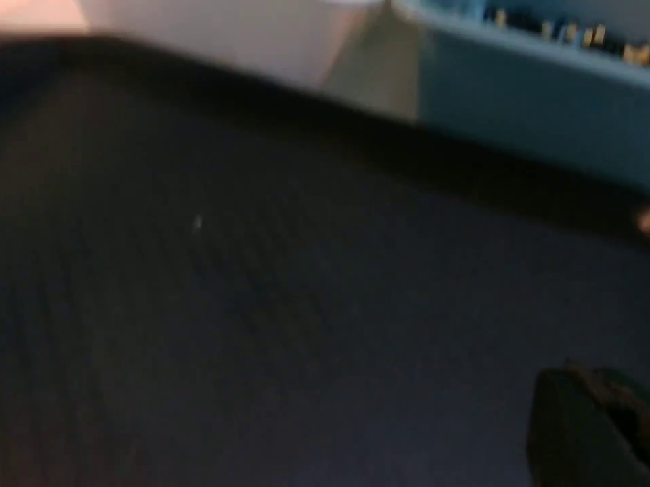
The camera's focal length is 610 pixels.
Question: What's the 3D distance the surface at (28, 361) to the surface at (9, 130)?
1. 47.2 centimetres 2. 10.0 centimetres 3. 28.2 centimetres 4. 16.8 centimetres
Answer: 4.

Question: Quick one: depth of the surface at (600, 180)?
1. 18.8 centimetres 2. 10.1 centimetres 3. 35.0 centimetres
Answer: 3.

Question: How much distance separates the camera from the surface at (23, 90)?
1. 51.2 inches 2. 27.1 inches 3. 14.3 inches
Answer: 3.

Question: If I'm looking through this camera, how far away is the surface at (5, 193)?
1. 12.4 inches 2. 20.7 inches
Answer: 1.

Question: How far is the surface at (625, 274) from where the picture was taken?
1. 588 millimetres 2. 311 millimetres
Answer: 2.

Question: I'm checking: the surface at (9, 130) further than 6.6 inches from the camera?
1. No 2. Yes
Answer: 2.

